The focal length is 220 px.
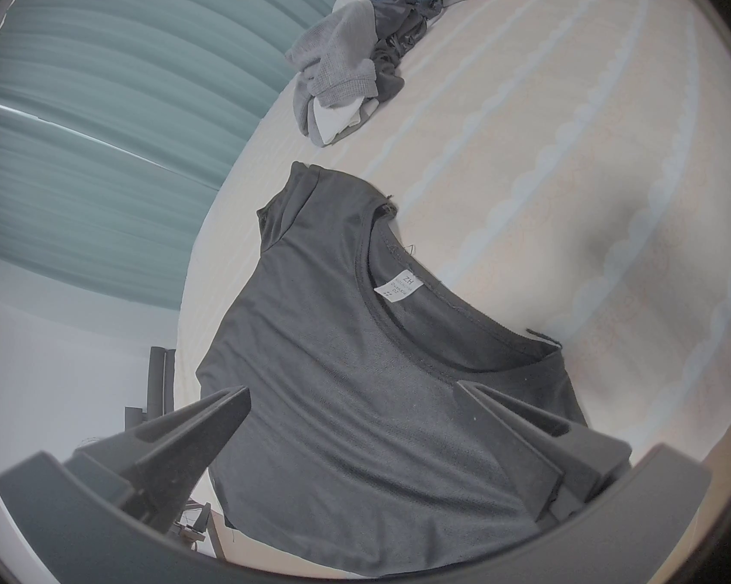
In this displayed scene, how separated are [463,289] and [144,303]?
2.922 meters

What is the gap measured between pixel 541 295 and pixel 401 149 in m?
0.185

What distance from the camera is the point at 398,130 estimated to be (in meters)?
0.211

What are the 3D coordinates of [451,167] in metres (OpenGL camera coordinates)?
(0.073, 0.102, -0.163)

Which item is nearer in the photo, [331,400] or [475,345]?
[475,345]

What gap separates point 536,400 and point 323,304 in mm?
186

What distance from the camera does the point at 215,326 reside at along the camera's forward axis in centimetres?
45.4

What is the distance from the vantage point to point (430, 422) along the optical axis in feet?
0.436

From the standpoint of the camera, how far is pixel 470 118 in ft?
0.511

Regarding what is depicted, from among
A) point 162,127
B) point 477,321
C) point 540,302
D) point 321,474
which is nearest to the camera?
point 540,302

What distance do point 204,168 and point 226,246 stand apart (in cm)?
112.4

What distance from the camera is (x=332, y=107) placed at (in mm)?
240

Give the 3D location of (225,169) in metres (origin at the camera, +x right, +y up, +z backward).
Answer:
(-0.942, 0.827, -1.208)

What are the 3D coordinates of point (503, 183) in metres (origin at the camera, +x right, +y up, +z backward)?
(0.099, 0.074, -0.134)

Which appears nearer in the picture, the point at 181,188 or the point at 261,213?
the point at 261,213

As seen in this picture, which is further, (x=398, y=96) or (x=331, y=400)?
(x=398, y=96)

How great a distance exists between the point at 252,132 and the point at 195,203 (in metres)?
0.677

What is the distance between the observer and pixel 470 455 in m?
0.112

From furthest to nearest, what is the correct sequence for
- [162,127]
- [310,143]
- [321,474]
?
1. [162,127]
2. [310,143]
3. [321,474]

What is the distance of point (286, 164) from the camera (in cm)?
39.3

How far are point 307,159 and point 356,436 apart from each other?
392mm

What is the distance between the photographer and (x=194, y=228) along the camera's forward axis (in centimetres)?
142.8

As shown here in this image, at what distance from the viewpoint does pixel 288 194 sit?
1.024 ft
